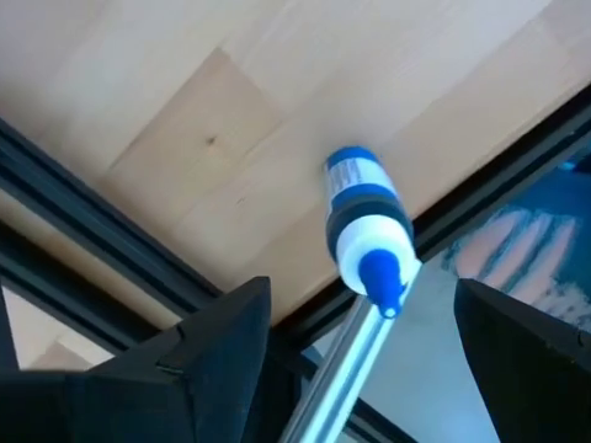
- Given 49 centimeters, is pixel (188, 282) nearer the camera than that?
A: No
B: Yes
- B
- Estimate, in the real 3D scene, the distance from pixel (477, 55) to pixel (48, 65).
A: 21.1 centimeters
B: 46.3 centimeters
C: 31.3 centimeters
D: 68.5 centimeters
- A
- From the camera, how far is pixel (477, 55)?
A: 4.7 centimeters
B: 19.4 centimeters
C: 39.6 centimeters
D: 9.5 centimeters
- B
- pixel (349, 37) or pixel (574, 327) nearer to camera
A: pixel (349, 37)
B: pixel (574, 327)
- B
